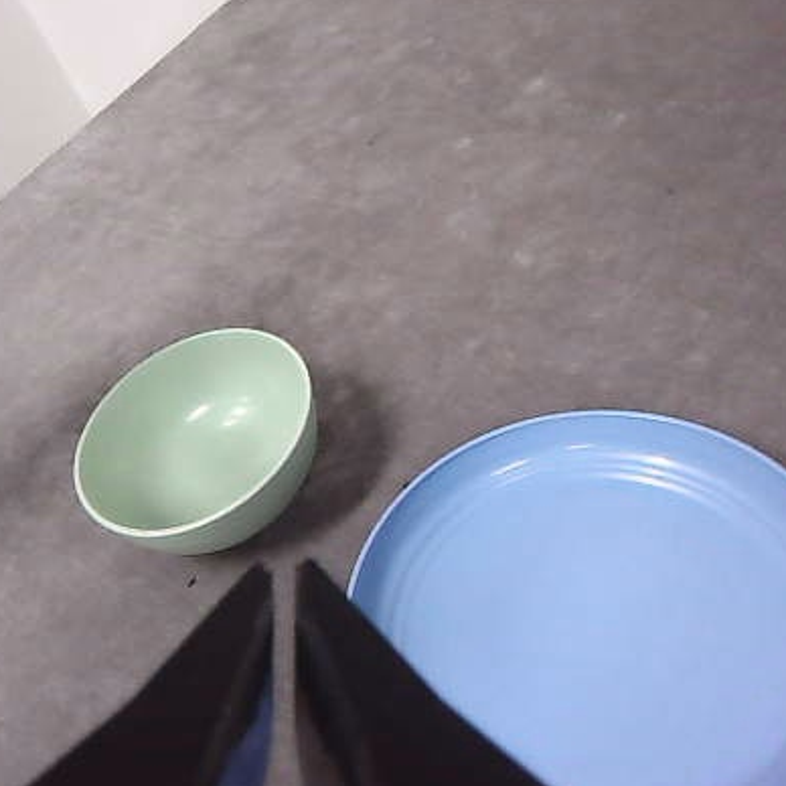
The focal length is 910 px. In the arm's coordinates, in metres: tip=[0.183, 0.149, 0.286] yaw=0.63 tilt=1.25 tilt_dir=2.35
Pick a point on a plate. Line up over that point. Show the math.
Plate: at (618, 622)
Where the gripper would land: below the image
Offset right in the image ≈ 0.041 m
Offset up in the image ≈ 0.141 m
Image right, in the arm's axes = (cos(yaw), sin(yaw)) = (cos(0.63), sin(0.63)) = (0.808, 0.589)
Image up, in the arm's axes = (-sin(yaw), cos(yaw)) = (-0.589, 0.808)
Move = offset right × image right + offset up × image up = 0.041 × (0.808, 0.589) + 0.141 × (-0.589, 0.808) = (-0.050, 0.138) m
New position = tip + move = (0.183, 0.149) + (-0.050, 0.138) = (0.133, 0.287) m
Distance to move = √((-0.050)² + 0.138²) = 0.147 m
Lined up to begin with (within 0.02 m)? 0.147 ≥ 0.02, so no
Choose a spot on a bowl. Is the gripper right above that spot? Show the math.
Bowl: at (197, 440)
Where the gripper would land: below the image
Offset right in the image ≈ -0.154 m
Offset up in the image ≈ 0.299 m
Image right, in the arm's axes = (cos(yaw), sin(yaw)) = (cos(0.63), sin(0.63)) = (0.808, 0.589)
Image up, in the arm's axes = (-sin(yaw), cos(yaw)) = (-0.589, 0.808)
Move = offset right × image right + offset up × image up = -0.154 × (0.808, 0.589) + 0.299 × (-0.589, 0.808) = (-0.301, 0.151) m
New position = tip + move = (0.183, 0.149) + (-0.301, 0.151) = (-0.118, 0.300) m
Distance to move = √((-0.301)² + 0.151²) = 0.337 m
Lined up (within 0.02 m)? 0.337 ≥ 0.02, so no
